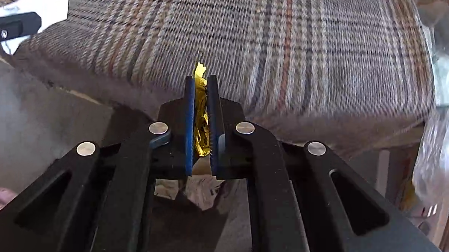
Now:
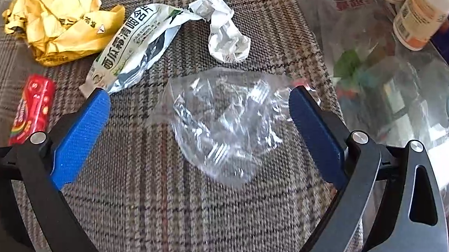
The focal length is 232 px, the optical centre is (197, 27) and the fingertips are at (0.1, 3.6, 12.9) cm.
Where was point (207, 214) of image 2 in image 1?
[325, 25]
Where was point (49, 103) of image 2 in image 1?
out of view
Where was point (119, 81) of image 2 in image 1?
out of view
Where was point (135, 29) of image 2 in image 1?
out of view
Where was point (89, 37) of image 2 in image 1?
out of view
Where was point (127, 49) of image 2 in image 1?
out of view
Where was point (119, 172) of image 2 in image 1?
out of view
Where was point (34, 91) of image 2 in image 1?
out of view
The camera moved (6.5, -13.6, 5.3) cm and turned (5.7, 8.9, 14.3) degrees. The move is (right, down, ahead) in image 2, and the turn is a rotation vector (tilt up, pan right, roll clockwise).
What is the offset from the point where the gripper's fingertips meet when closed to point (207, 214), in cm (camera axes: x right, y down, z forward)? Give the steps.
Same point in image 1: (325, 25)
Lens distortion: too large to triangulate
Depth ≈ 12.1 cm
Right of the camera ≈ 0.7 cm
Down from the camera ≈ 12.9 cm
From the fingertips = (right, down, depth) − fingertips = (0.7, 12.9, 12.1) − (0.1, 3.6, 12.9) = (0.6, 9.3, -0.8) cm
Would the fingertips close on that exact spot? no
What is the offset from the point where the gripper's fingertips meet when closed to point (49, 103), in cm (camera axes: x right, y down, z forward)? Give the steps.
Same point in image 1: out of view, so can't triangulate
Depth ≈ 18.1 cm
Right of the camera ≈ -14.2 cm
Down from the camera ≈ 7.3 cm
From the fingertips = (right, down, depth) − fingertips = (-14.2, 7.3, 18.1) − (0.1, 3.6, 12.9) = (-14.3, 3.7, 5.2) cm
Would the fingertips close on that exact spot? no
